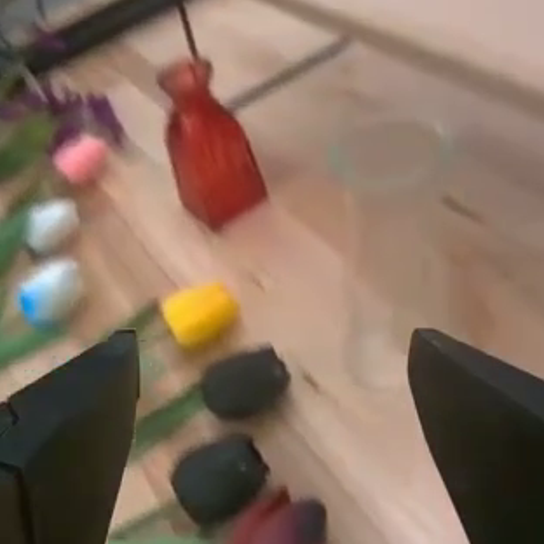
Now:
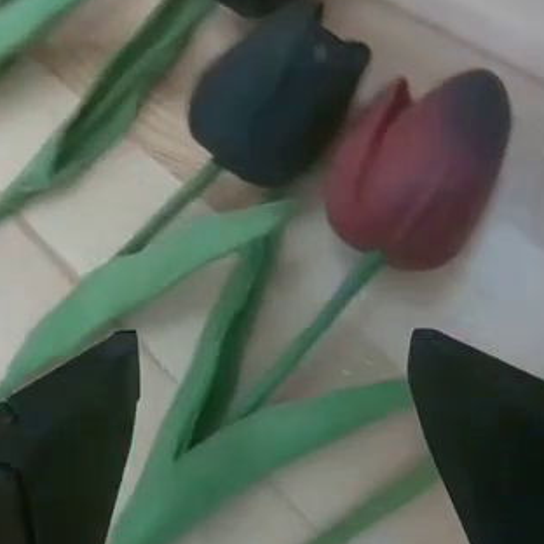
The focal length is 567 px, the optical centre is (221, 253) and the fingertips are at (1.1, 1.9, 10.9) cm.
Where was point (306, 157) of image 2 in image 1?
[224, 513]
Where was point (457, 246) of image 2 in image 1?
out of view
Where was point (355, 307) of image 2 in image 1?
out of view
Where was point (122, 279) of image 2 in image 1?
out of view
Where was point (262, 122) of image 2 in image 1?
[205, 493]
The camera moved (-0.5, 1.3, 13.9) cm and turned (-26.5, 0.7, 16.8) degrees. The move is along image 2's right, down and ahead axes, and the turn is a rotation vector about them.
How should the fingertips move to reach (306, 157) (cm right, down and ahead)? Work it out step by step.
Same point in image 1: (224, 513)
Lens distortion: small
Without the rotation = (224, 513) rotated by (26.5, -0.7, -16.8) degrees = (249, 228)
Disparity in y = 228 − 157 = 71 px
Pixels from centre = 228 − 253 = -25 px
Depth = (focal length × move down − pixels from centre × move ahead) / disparity = (567 × 1.3 − (-25) × 13.9) / 71 = (737.1 − (-347.5)) / 71 = 1084.6 / 71 = 15.3 cm
Right of the camera = (x − centre x) × depth / focal length = (306 − 221) × 15.3 / 567 = 2.3 cm
Down from the camera = (y − centre y) × depth / focal length = (157 − 253) × 15.3 / 567 = -2.6 cm
Offset = (right, down, depth) − fingertips = (2.3, -2.6, 15.3) − (1.1, 1.9, 10.9) = (1.2, -4.5, 4.4) cm
Is that point where the fingertips would close? no
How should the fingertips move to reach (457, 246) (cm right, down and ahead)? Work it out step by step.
Same point in image 1: out of view, so can't triangulate
Depth by eye ≈ 12.5 cm
Right of the camera = (x − centre x) × depth / focal length = (457 − 221) × 12.5 / 567 = 5.2 cm
Down from the camera = (y − centre y) × depth / focal length = (246 − 253) × 12.5 / 567 = -0.2 cm
Offset = (right, down, depth) − fingertips = (5.2, -0.2, 12.5) − (1.1, 1.9, 10.9) = (4.1, -2.1, 1.6) cm
Is that point where the fingertips would close? no
